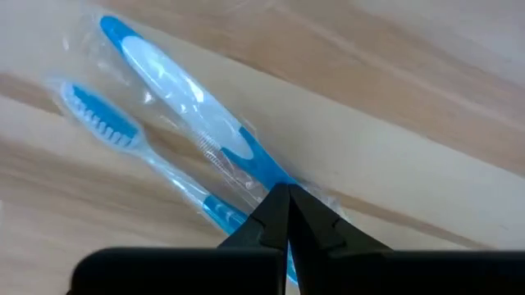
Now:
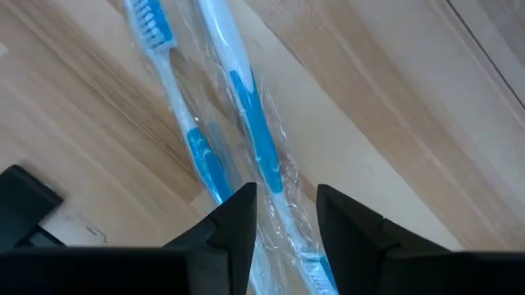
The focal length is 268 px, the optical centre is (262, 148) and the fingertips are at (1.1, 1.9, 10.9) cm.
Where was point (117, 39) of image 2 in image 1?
[89, 148]
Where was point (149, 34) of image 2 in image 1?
[114, 139]
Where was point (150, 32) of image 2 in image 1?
[113, 137]
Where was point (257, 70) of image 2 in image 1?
[241, 115]
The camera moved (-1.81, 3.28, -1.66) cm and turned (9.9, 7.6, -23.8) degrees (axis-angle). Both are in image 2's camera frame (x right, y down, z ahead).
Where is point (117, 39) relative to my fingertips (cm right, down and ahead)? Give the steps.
Same point in image 1: (89, 148)
Lens distortion: small
Without the rotation = (89, 148) rotated by (-9.9, -7.6, 23.8) degrees = (43, 111)
Parallax in x = 43 - 117 = -74 px
Pixels from centre = 43 - 262 = -219 px
Depth = (focal length * move right - pixels from centre * move ahead) / parallax = (268 * (-1.81) - (-219) * (-1.66)) / (-74) = (-485.08 - 363.54) / (-74) = -848.62 / (-74) = 11.5 cm
Right of the camera = (x - centre x) * depth / focal length = (117 - 262) * 11.5 / 268 = -6.2 cm
Down from the camera = (y - centre y) * depth / focal length = (39 - 148) * 11.5 / 268 = -4.7 cm
From the fingertips = (right, down, depth) - fingertips = (-6.2, -4.7, 11.5) - (1.1, 1.9, 10.9) = (-7.3, -6.6, 0.6) cm
Would the fingertips close on that exact spot? no
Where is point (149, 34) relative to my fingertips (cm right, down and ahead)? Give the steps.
Same point in image 1: (114, 139)
Lens distortion: small
Without the rotation = (114, 139) rotated by (-9.9, -7.6, 23.8) degrees = (75, 114)
Parallax in y = 114 - 34 = 80 px
Pixels from centre = 114 - 148 = -34 px
Depth = (focal length * move down - pixels from centre * move ahead) / parallax = (268 * 3.28 - (-34) * (-1.66)) / 80 = (879.04 - 56.44) / 80 = 822.6 / 80 = 10.3 cm
Right of the camera = (x - centre x) * depth / focal length = (149 - 262) * 10.3 / 268 = -4.3 cm
Down from the camera = (y - centre y) * depth / focal length = (34 - 148) * 10.3 / 268 = -4.4 cm
From the fingertips = (right, down, depth) - fingertips = (-4.3, -4.4, 10.3) - (1.1, 1.9, 10.9) = (-5.4, -6.3, -0.6) cm
Would the fingertips close on that exact spot? no
